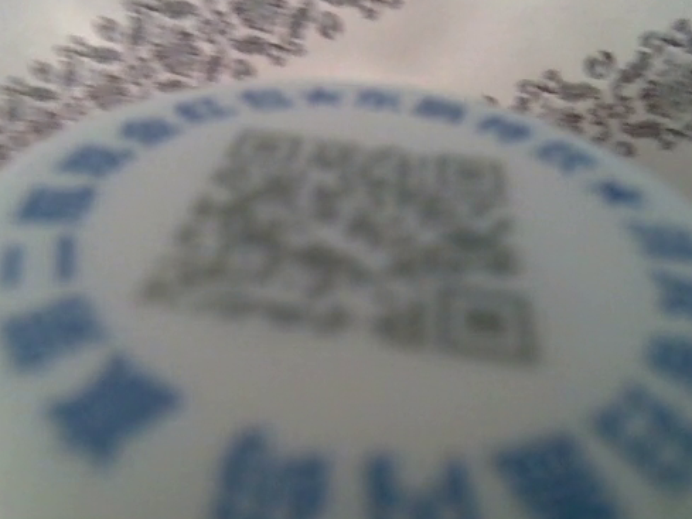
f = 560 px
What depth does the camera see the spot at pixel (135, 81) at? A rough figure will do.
340 millimeters.

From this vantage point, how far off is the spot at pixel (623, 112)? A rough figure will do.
313 millimeters.

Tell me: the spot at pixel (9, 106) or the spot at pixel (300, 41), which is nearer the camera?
The spot at pixel (300, 41).

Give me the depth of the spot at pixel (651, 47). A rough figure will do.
290 millimeters.

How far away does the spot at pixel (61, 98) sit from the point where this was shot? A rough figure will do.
355 millimeters.

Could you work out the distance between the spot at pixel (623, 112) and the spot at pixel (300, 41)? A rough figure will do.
180 millimeters.

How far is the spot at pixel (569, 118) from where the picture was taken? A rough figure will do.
320 millimeters.

